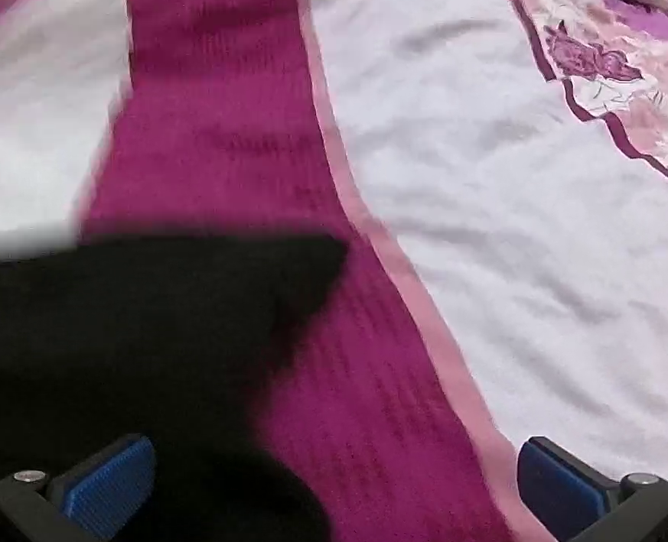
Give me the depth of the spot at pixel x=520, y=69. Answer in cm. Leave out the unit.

47

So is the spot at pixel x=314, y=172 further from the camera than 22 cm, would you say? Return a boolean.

true

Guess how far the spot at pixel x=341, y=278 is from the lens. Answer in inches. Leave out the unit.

11

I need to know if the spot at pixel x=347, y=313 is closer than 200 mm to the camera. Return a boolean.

false

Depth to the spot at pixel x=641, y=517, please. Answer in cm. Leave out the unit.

7

